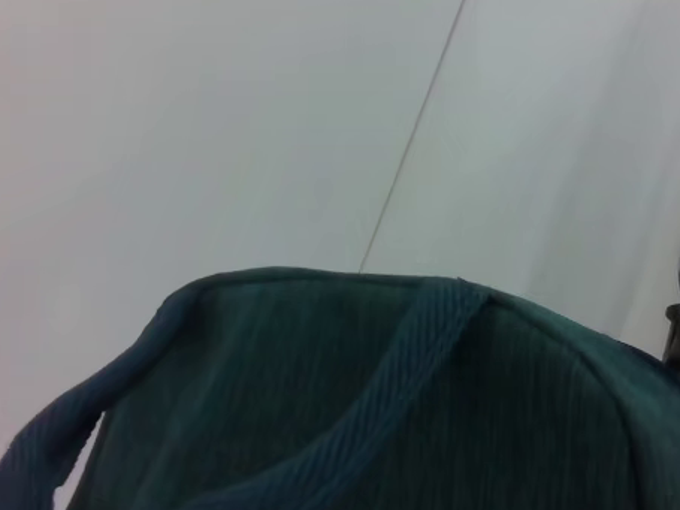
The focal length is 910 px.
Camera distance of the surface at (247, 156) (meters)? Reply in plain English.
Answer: The z-distance from the camera to the surface at (247, 156) is 0.558 m.
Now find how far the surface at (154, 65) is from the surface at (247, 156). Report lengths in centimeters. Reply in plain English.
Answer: The actual distance between the surface at (247, 156) and the surface at (154, 65) is close to 9.5 cm.
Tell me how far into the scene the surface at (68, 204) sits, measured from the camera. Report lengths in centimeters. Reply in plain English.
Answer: The surface at (68, 204) appears at a camera distance of 46.7 cm.
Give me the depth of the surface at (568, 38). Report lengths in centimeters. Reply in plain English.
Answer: The camera is separated from the surface at (568, 38) by 83.2 cm.
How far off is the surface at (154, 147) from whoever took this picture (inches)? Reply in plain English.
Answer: Measured from the camera, the surface at (154, 147) is 19.6 in away.
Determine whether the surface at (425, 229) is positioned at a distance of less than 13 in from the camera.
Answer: no
